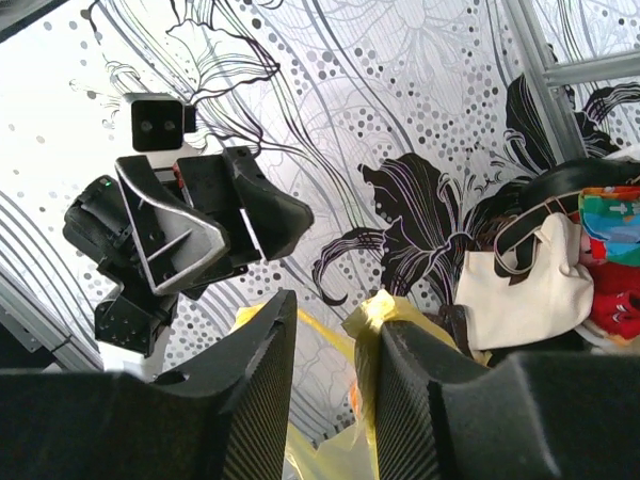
Prompt: If I drew a straight line from the surface at (271, 354) to the surface at (27, 297), how long would it be (mm)? Number only.
Response: 824

Prompt: From this vantage point, how far off is the surface at (271, 354) (mm)? Number only.
Response: 95

Prompt: Please report the distance between the lens and the surface at (242, 111). [mm] Number only.
Response: 736

Prompt: the depth at the surface at (529, 28) (mm)? Number only.
Response: 772

